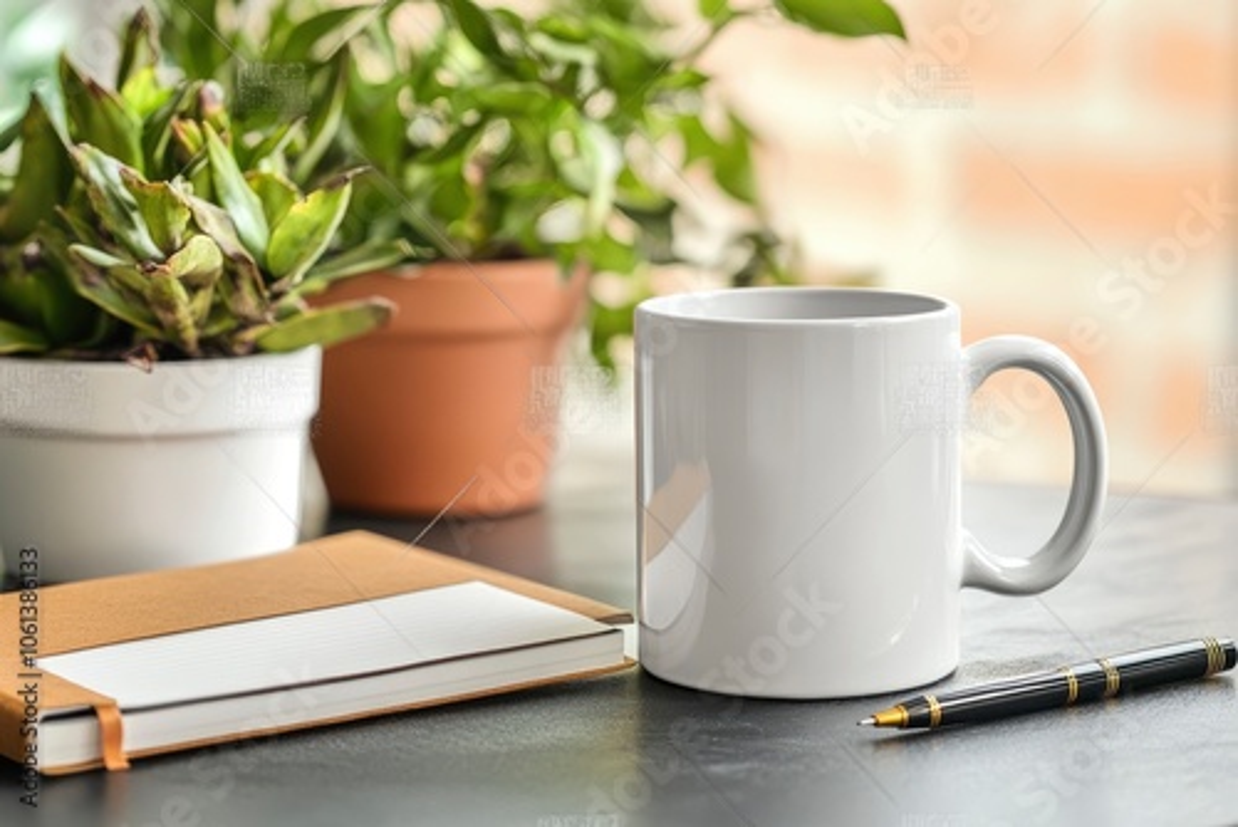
range to the spot at pixel [830, 424] (mm)	726
the white ceramic mug/the green leaf at pixel [325, 325] closer to camera	white ceramic mug
depth of the mug rim (mm)	728
the mug handle depth (mm)	769
